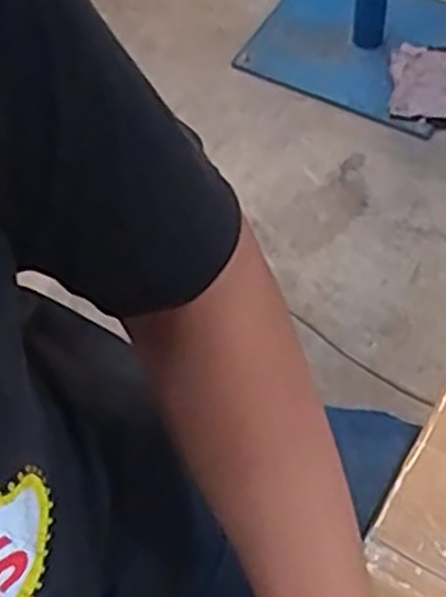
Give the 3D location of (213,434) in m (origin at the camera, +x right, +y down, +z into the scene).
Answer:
(-0.005, 0.066, 0.420)

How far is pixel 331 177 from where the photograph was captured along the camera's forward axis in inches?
63.51

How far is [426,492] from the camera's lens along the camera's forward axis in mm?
577

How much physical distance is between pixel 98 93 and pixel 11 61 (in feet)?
0.16

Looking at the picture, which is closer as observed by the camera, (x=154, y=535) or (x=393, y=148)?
(x=154, y=535)

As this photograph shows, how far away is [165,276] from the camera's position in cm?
37.8

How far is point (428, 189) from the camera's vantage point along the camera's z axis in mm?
1566

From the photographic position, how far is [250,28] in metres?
1.83

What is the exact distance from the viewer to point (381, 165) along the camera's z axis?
160.9cm

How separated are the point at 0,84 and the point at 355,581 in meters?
0.30

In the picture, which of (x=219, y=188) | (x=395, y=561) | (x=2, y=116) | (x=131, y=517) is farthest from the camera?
(x=395, y=561)

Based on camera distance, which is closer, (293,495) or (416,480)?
(293,495)

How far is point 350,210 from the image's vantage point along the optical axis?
1586mm

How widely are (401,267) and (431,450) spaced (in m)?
0.95

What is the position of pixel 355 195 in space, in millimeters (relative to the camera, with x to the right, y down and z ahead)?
(249, -194, 1599)

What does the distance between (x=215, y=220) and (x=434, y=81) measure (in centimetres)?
141.3

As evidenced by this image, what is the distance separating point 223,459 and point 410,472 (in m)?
0.21

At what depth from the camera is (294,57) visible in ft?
5.89

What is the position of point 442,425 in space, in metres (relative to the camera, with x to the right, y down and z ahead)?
(0.152, 0.088, 0.603)

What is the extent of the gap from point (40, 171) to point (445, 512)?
14.92 inches

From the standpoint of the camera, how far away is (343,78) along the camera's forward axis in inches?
68.39

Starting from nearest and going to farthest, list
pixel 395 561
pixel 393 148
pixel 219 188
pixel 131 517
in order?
pixel 219 188, pixel 131 517, pixel 395 561, pixel 393 148
